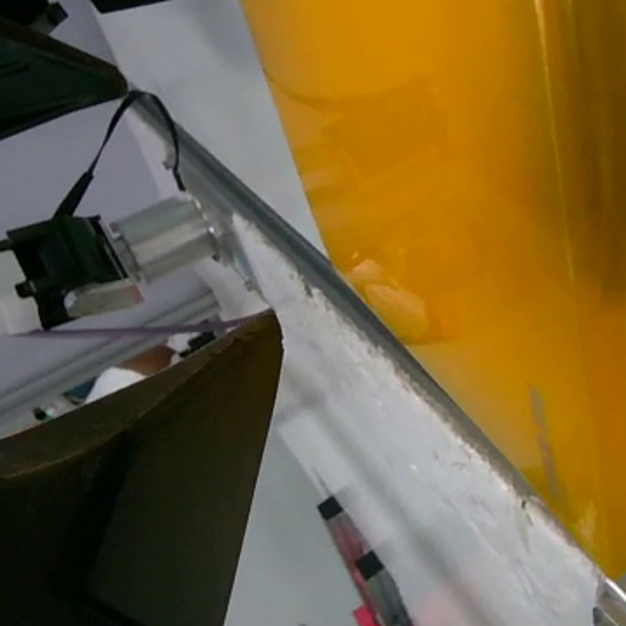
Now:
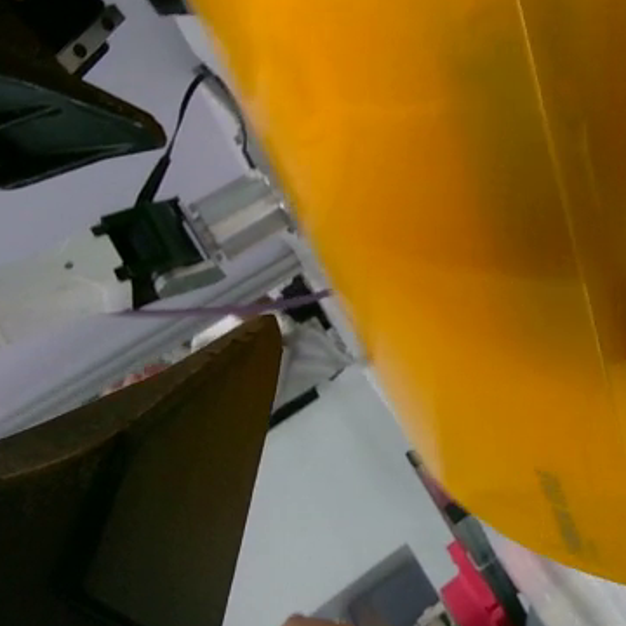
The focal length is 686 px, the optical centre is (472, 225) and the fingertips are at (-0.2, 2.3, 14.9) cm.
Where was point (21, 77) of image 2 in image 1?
out of view
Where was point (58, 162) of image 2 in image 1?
[18, 121]
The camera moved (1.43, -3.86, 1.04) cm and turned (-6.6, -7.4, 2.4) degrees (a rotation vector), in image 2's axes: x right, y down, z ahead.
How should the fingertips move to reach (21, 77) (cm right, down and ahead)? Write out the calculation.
In image 1: out of view, so can't triangulate
Estimated depth: about 22.4 cm
Right of the camera: about -14.9 cm
Down from the camera: about -4.9 cm
From the fingertips = (right, down, depth) - fingertips = (-14.9, -4.9, 22.4) - (-0.2, 2.3, 14.9) = (-14.7, -7.2, 7.5) cm
Between the fingers? no
